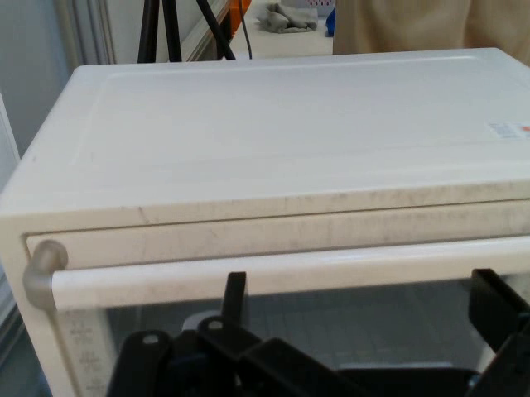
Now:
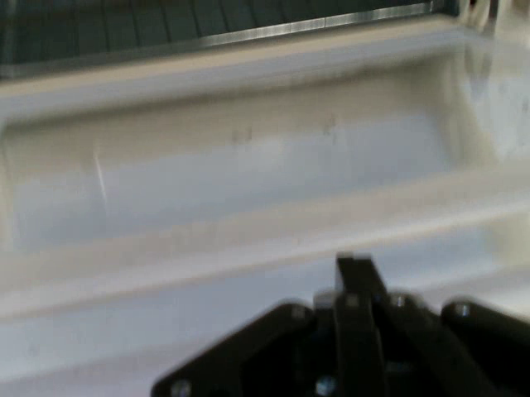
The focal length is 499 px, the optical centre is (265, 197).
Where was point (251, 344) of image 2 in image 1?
on the gripper
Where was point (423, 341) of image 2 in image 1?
on the gripper
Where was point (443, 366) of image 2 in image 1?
on the gripper
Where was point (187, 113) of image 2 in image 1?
out of view
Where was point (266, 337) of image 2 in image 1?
on the gripper
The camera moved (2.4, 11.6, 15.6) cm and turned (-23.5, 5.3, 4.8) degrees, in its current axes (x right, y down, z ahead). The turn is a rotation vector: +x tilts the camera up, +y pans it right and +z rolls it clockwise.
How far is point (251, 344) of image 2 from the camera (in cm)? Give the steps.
Same point in image 1: it moves with the camera, so can't triangulate
Depth by eye ≈ 11.7 cm
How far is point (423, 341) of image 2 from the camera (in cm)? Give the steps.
Same point in image 1: it moves with the camera, so can't triangulate
Depth by eye ≈ 11.1 cm
